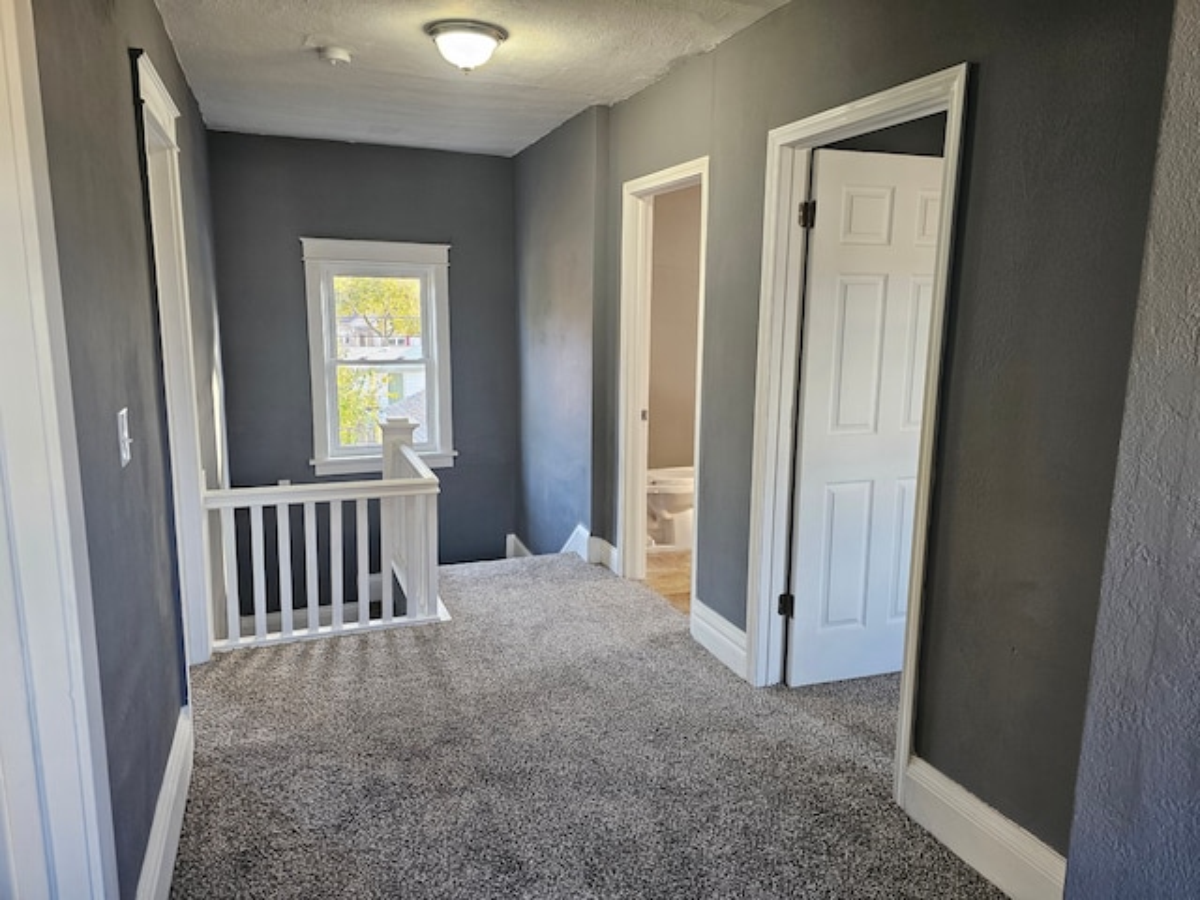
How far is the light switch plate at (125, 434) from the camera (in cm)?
182.2
